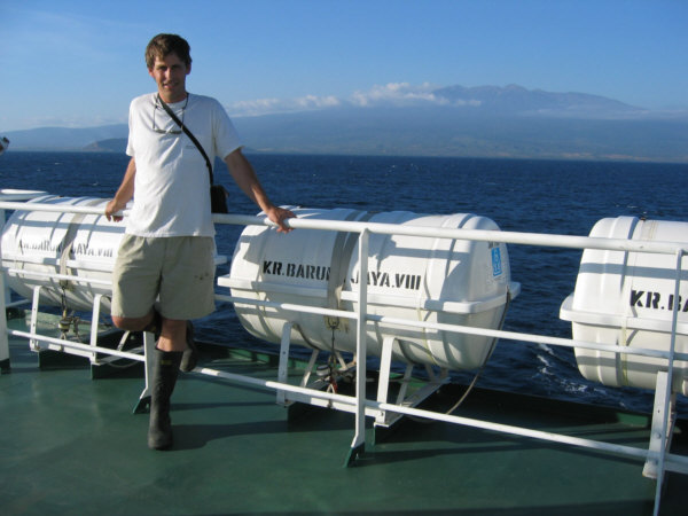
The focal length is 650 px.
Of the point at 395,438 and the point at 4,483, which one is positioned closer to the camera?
the point at 4,483

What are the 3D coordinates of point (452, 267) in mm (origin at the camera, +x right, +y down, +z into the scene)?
(602, 54, 3613)

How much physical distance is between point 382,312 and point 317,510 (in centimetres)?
125

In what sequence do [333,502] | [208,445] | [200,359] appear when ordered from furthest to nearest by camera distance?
[200,359]
[208,445]
[333,502]

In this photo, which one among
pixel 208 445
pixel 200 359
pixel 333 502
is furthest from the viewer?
pixel 200 359

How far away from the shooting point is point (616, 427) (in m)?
3.98

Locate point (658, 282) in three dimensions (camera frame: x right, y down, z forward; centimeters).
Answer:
(155, 12, 320)

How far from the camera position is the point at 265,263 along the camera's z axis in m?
4.10

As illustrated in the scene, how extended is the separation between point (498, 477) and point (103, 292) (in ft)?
10.7

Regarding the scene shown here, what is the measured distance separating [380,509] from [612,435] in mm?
1720

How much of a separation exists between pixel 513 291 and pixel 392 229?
1294mm

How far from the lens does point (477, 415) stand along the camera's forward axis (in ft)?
13.8

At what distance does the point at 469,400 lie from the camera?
174 inches

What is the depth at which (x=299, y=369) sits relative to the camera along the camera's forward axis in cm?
511

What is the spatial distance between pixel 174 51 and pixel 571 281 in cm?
1816

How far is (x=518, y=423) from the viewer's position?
4.05 meters

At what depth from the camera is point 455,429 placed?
3.89 meters

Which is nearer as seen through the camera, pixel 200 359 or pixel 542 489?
pixel 542 489

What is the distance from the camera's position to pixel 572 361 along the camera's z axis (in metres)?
12.2

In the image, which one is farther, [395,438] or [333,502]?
[395,438]

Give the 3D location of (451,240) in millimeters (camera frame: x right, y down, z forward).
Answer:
(607, -101, 3682)

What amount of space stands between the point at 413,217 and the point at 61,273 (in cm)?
290

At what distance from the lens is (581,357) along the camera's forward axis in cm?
347
